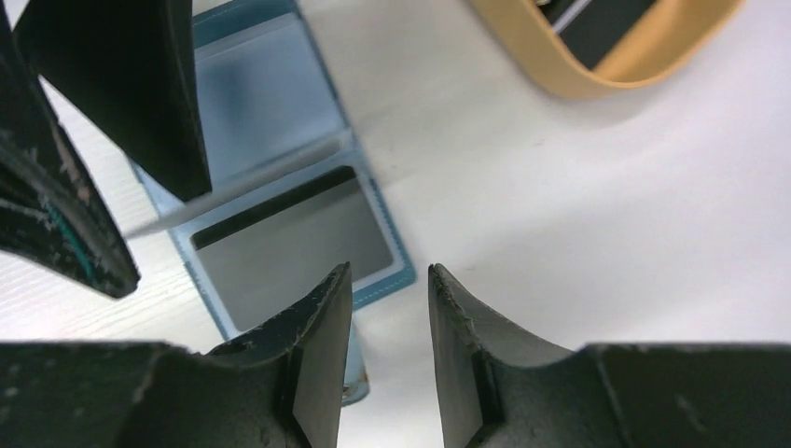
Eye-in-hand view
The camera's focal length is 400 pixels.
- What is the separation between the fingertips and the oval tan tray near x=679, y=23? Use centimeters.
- 19.1 cm.
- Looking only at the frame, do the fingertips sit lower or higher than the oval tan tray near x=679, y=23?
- Lower.
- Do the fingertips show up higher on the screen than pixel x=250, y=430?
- Yes.
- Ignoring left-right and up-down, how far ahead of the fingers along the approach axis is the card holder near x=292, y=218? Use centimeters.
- 4.4 cm.
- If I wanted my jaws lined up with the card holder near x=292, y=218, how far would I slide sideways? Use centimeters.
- 4.7 cm to the left.
